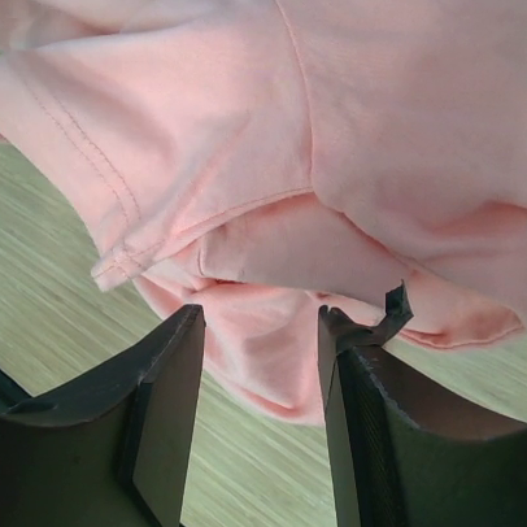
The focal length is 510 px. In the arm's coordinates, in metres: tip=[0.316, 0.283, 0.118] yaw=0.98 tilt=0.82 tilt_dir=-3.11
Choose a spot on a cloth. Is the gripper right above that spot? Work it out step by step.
Cloth: at (313, 130)
Going straight down, the gripper lands at: (379, 251)
Error right in the image ≈ 0.005 m (measured parallel to the ground, though from here the point appears left of the landing spot)
Error up in the image ≈ 0.054 m
Image right, in the arm's axes = (cos(yaw), sin(yaw)) = (cos(0.98), sin(0.98)) = (0.557, 0.830)
Image up, in the arm's axes = (-sin(yaw), cos(yaw)) = (-0.830, 0.557)
Move = error right · image right + error up · image up = 0.005 · (0.557, 0.830) + 0.054 · (-0.830, 0.557) = (-0.042, 0.034) m
Target = tip + move = (0.316, 0.283) + (-0.042, 0.034) = (0.274, 0.317) m
Distance to move = √((-0.042)² + 0.034²) = 0.054 m
Lined up (within 0.02 m)? 0.054 ≥ 0.02, so no
